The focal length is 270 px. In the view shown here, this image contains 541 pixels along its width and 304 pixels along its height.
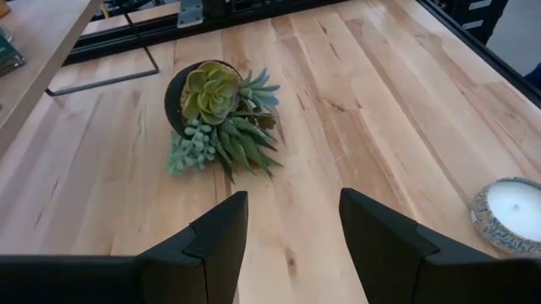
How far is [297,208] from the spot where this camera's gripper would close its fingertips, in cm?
17.8

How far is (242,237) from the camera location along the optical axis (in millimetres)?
89

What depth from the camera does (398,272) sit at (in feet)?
0.22

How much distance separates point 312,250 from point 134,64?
18.34 inches

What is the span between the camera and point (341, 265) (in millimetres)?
243

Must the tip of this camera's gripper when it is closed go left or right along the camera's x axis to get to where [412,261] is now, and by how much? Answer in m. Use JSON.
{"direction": "right", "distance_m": 0.021}

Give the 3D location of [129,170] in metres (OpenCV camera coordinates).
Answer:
(-0.182, 0.019, 0.348)

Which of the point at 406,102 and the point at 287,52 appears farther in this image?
the point at 287,52

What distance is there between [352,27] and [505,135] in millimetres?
292

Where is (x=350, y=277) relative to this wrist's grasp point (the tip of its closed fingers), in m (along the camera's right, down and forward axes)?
(0.057, 0.087, 0.126)

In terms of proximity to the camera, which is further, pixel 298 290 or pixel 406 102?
pixel 406 102

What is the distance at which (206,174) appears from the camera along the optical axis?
12.82 inches

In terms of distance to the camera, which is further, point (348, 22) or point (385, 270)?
point (348, 22)

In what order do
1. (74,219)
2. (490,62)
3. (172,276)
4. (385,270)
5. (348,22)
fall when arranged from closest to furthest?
(172,276)
(385,270)
(74,219)
(490,62)
(348,22)

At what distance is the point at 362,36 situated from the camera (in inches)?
17.85

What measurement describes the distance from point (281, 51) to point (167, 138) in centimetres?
23.8

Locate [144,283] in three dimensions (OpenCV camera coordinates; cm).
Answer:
(-1.7, 1.7, 3.6)

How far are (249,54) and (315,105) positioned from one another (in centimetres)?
17.6

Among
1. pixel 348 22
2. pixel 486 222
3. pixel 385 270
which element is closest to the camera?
pixel 385 270

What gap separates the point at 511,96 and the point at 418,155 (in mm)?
152

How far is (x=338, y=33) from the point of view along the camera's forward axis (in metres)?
0.47

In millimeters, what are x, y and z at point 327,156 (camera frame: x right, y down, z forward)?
(63, 2, 316)

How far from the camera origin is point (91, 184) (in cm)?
34.3

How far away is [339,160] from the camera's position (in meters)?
0.31

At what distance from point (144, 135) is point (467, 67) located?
17.99 inches

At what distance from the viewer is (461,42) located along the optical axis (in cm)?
40.5

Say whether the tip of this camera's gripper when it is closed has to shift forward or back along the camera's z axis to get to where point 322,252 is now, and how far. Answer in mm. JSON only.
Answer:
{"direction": "forward", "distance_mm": 143}
